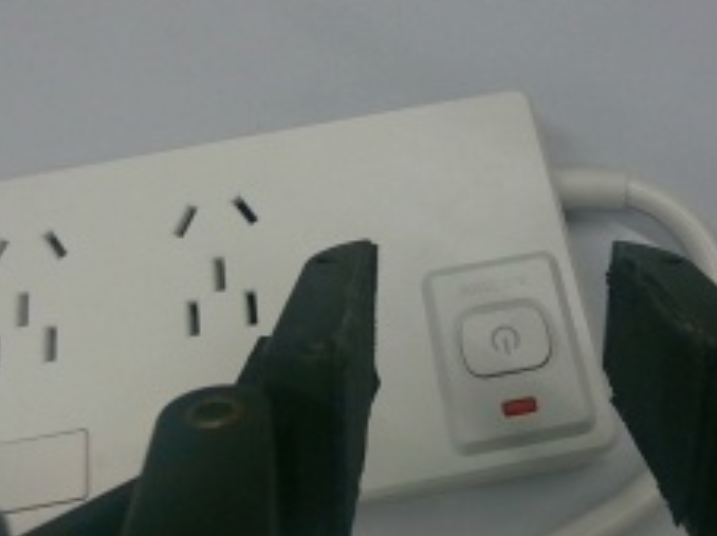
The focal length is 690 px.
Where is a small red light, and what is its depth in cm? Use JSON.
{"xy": [521, 407], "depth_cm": 13.7}
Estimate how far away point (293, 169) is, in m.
0.162
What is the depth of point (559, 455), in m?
0.136
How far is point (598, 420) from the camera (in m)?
0.138
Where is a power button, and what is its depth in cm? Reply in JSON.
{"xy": [502, 331], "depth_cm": 14.3}
